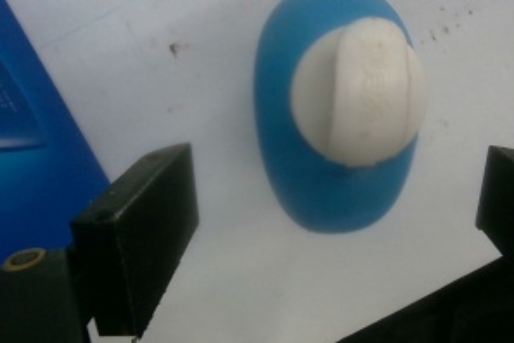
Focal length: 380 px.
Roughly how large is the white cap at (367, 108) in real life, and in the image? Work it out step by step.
Real span: about 3.2 cm
Edges: (324, 35), (394, 154)
Span in pixels = sqrt((394 - 324)^2 + (154 - 35)^2) = 138 px
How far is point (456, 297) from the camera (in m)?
0.433
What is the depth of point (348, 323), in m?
0.301
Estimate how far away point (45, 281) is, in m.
0.061
